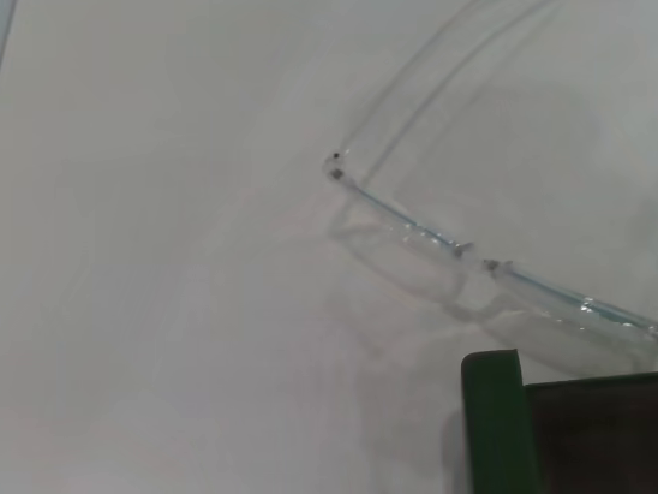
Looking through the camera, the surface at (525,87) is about 32.4cm away.
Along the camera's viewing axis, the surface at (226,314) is 34.4cm out.
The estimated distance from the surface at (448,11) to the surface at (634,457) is 21.9cm.
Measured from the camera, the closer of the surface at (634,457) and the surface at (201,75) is the surface at (634,457).
